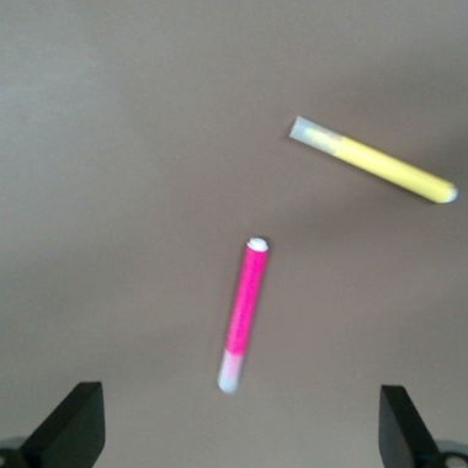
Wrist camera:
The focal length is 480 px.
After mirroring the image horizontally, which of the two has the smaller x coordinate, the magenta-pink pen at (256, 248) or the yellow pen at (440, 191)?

The yellow pen

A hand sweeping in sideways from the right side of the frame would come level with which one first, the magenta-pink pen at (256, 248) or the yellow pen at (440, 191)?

The yellow pen

